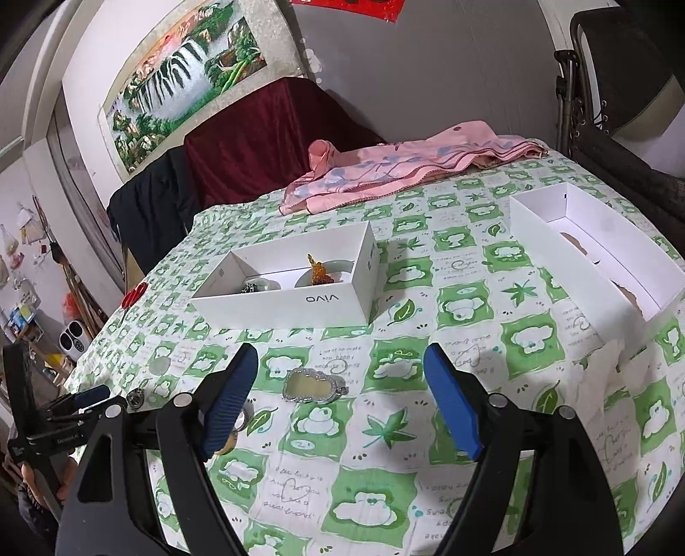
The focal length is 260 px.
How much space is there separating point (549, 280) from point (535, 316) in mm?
46

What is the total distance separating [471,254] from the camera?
22.6 centimetres

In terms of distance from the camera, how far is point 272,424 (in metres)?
0.16

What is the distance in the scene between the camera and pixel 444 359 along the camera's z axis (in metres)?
0.10

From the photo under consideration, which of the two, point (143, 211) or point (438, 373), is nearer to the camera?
point (438, 373)

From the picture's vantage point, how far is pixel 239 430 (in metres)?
0.16

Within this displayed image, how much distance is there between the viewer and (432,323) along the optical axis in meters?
0.18

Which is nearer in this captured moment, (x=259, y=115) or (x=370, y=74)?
(x=259, y=115)

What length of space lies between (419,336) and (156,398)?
263 millimetres

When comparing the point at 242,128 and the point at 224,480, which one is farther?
the point at 242,128

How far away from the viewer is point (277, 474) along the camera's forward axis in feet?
0.41

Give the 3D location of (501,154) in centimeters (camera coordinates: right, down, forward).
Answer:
(29.3, -23.0, 37.3)

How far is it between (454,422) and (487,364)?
0.09 meters

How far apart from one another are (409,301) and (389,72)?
27.80 inches

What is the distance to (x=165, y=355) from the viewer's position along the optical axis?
259 mm

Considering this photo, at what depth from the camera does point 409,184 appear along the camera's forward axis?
0.39m

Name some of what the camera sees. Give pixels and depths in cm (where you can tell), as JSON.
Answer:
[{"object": "white vivo box", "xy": [296, 274]}, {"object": "green-checked tablecloth", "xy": [385, 505]}, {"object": "cloud-shaped pendant", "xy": [311, 385], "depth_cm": 17.6}]

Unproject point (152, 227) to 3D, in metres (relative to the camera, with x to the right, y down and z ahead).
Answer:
(-0.766, -0.217, 0.860)
